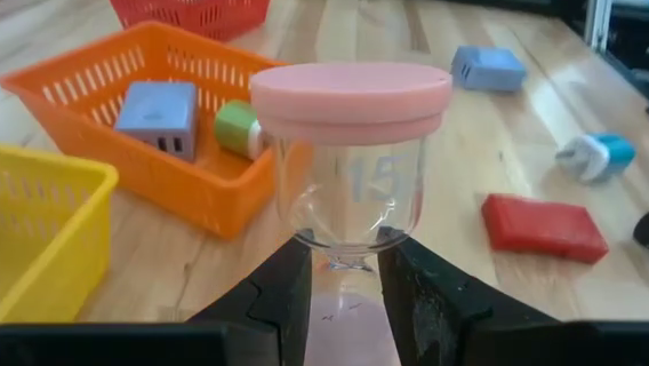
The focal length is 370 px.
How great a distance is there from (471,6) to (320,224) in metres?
0.62

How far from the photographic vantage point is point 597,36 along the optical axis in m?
0.52

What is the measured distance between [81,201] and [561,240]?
0.821 ft

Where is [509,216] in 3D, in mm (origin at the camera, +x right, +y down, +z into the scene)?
(109, 20, 221)

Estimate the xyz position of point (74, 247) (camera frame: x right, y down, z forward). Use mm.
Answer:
(-93, 24, 134)

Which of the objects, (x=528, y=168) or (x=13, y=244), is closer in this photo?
(x=13, y=244)

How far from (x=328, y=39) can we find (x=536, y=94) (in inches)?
9.00

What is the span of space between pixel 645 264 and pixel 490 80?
0.20 metres

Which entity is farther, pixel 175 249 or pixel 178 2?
pixel 178 2

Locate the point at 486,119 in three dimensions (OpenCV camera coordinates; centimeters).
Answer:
(14.5, -5.7, 33.5)

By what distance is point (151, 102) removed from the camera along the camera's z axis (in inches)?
9.35

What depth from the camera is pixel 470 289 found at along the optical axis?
6.9cm

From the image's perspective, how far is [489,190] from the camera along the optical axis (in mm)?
263

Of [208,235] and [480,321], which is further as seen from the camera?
[208,235]

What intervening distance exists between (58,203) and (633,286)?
30.8cm

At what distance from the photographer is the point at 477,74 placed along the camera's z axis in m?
0.36

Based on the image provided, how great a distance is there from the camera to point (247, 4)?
37.9 centimetres

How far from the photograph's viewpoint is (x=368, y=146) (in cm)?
6.7

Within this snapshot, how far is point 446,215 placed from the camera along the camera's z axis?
23.9cm

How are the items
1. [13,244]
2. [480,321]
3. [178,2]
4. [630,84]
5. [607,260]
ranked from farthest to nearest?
[630,84]
[178,2]
[607,260]
[13,244]
[480,321]

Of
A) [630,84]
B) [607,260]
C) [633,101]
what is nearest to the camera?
[607,260]

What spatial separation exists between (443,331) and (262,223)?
15.9 centimetres

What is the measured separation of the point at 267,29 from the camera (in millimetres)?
423
